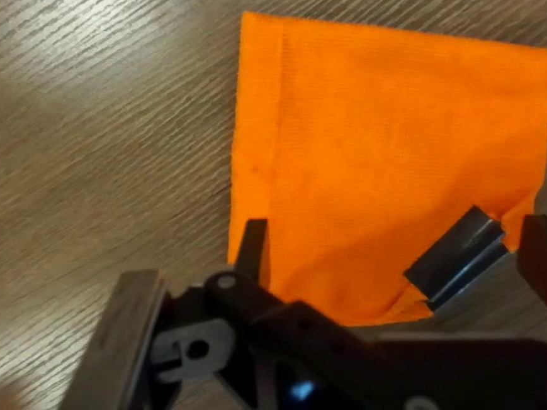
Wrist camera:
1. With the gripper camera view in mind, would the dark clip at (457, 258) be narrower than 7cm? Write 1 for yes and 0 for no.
1
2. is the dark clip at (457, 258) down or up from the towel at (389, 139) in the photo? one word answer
down
